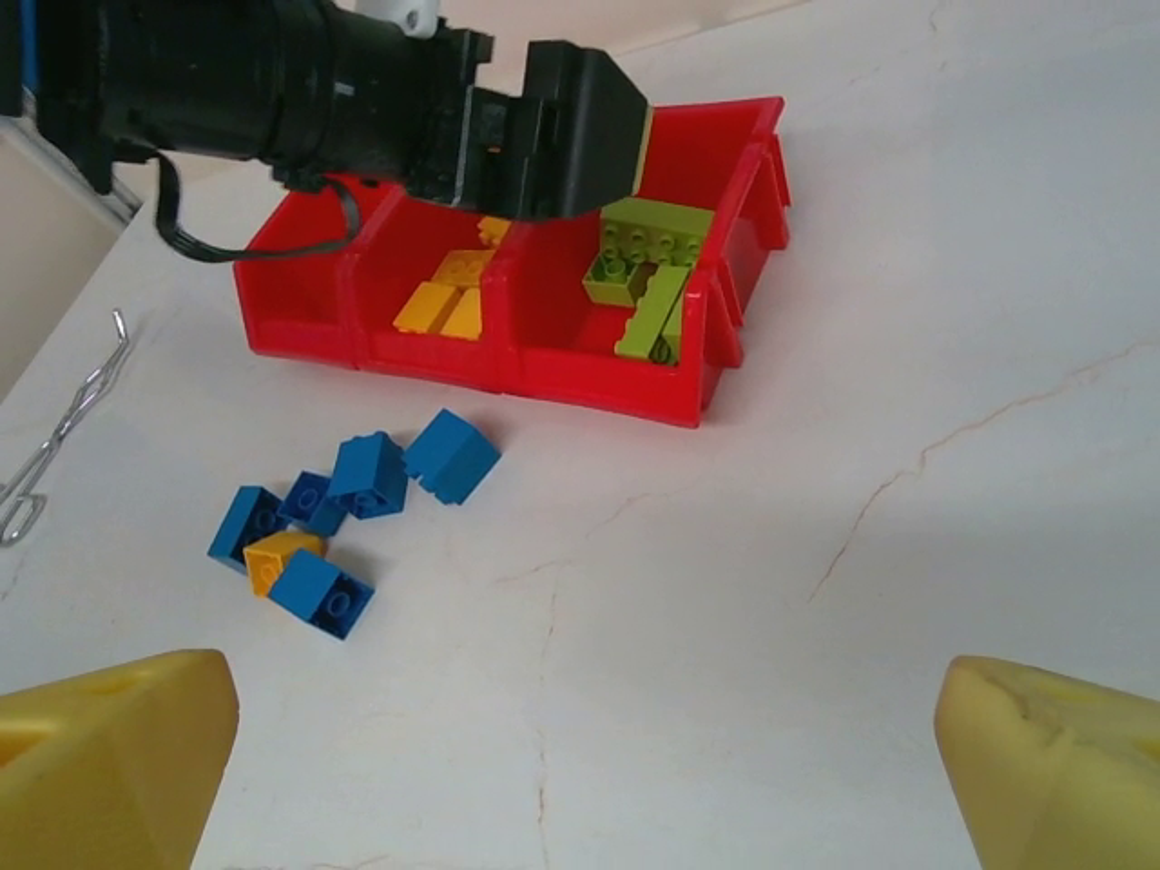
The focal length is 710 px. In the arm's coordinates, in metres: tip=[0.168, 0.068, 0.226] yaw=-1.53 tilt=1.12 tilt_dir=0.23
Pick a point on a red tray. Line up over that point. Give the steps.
Red tray: pixel (454, 354)
Going straight down, the gripper lands at: (799, 849)
Gap right in the picture ~ -0.150 m
Gap up in the picture ~ 0.255 m
Picture right, in the arm's axes = (cos(yaw), sin(yaw)) = (cos(-1.53), sin(-1.53)) = (0.041, -0.999)
Picture up, in the arm's axes = (-sin(yaw), cos(yaw)) = (0.999, 0.041)
Move = gap right * picture right + gap up * picture up = -0.150 * (0.041, -0.999) + 0.255 * (0.999, 0.041) = (0.249, 0.160) m
New position = tip + move = (0.168, 0.068) + (0.249, 0.160) = (0.417, 0.228) m
Length of the move = sqrt(0.249**2 + 0.160**2) = 0.296 m
Lined up already (within 0.02 m)? 0.296 >= 0.02, so no
